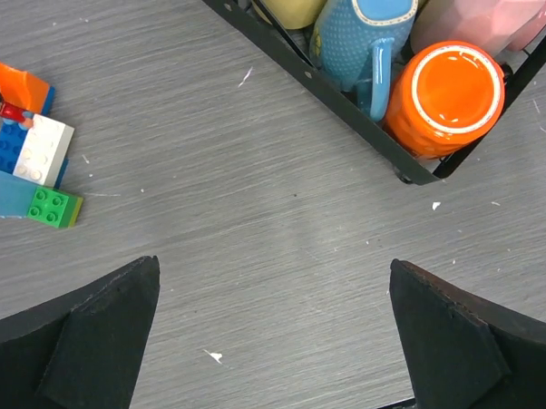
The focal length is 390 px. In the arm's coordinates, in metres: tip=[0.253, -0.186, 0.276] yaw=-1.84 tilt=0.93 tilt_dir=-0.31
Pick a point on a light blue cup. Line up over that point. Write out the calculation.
Light blue cup: at (361, 31)
Where the gripper would land: (266, 250)
Error right in the image ≈ 0.071 m
Error up in the image ≈ 0.168 m
Image right, in the arm's axes = (cos(yaw), sin(yaw)) = (cos(-1.84), sin(-1.84)) = (-0.266, -0.964)
Image up, in the arm's axes = (-sin(yaw), cos(yaw)) = (0.964, -0.266)
Move = error right * image right + error up * image up = 0.071 * (-0.266, -0.964) + 0.168 * (0.964, -0.266) = (0.143, -0.113) m
New position = tip + move = (0.253, -0.186) + (0.143, -0.113) = (0.396, -0.299) m
Length of the move = sqrt(0.143^2 + (-0.113)^2) = 0.182 m
Already lined up (within 0.02 m)? 0.182 >= 0.02, so no
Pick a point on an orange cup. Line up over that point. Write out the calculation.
Orange cup: at (447, 99)
Where the gripper would land: (266, 250)
Error right in the image ≈ 0.140 m
Error up in the image ≈ 0.120 m
Image right, in the arm's axes = (cos(yaw), sin(yaw)) = (cos(-1.84), sin(-1.84)) = (-0.266, -0.964)
Image up, in the arm's axes = (-sin(yaw), cos(yaw)) = (0.964, -0.266)
Move = error right * image right + error up * image up = 0.140 * (-0.266, -0.964) + 0.120 * (0.964, -0.266) = (0.078, -0.167) m
New position = tip + move = (0.253, -0.186) + (0.078, -0.167) = (0.331, -0.353) m
Length of the move = sqrt(0.078^2 + (-0.167)^2) = 0.184 m
Already lined up (within 0.02 m)? 0.184 >= 0.02, so no
